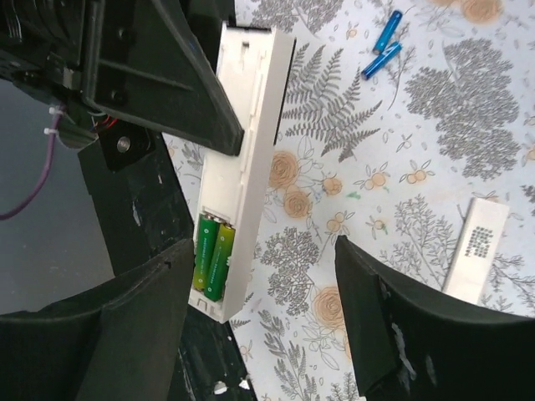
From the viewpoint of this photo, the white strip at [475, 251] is 27.4 centimetres away.
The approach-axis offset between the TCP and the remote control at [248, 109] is 4.5 centimetres.
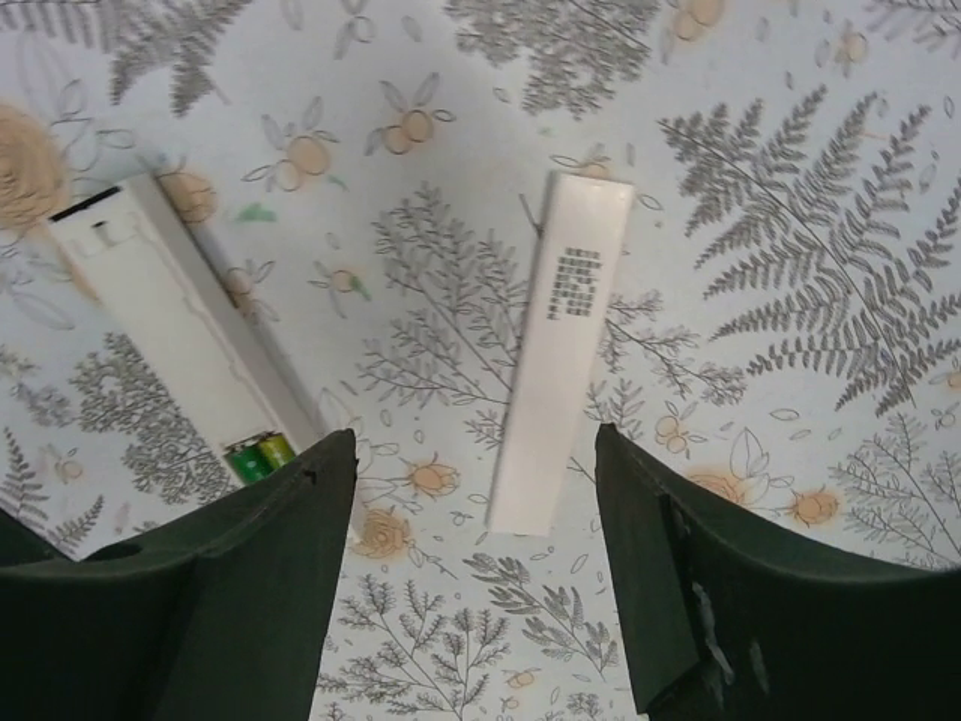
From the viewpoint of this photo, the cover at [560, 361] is 22.7 centimetres away.
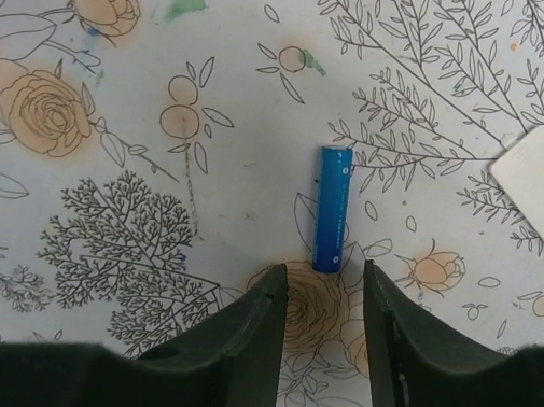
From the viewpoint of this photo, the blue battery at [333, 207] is 14.3 centimetres away.
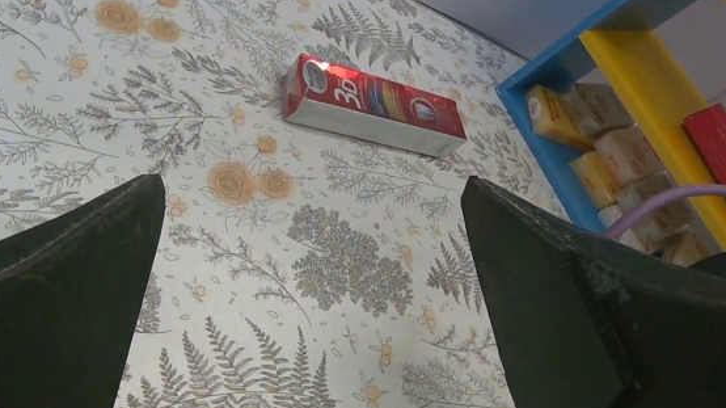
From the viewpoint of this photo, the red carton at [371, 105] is 50.6 centimetres away.
